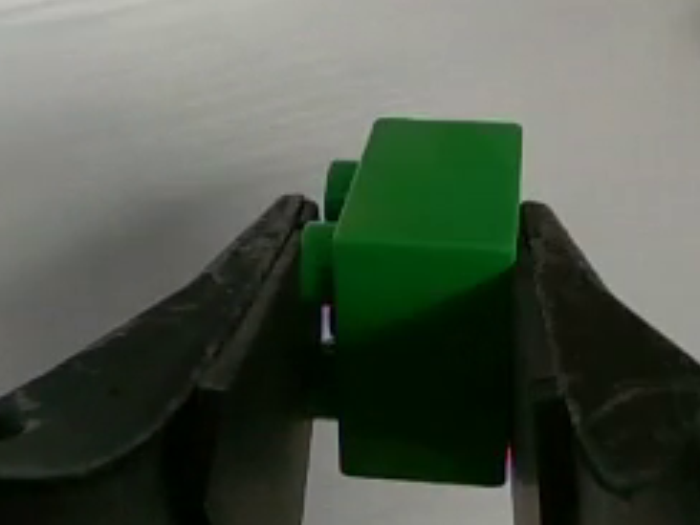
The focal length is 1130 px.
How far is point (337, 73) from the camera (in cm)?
23.5
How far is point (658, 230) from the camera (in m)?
0.27
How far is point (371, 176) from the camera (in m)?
0.13
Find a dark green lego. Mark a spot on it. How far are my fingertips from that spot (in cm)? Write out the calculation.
Where the fingertips would meet: at (414, 226), depth ≈ 14.9 cm
Dark green lego: at (408, 262), depth ≈ 11.8 cm
Ahead = object depth - fingertip depth = 11.8 - 14.9 = -3.1 cm
Right of the fingertips ≈ 0.1 cm
Down from the fingertips ≈ 0.0 cm
Straight-line distance = sqrt(ahead^2 + right^2 + down^2) = sqrt((-3.1)^2 + 0.1^2 + 0.0^2) = 3.1 cm
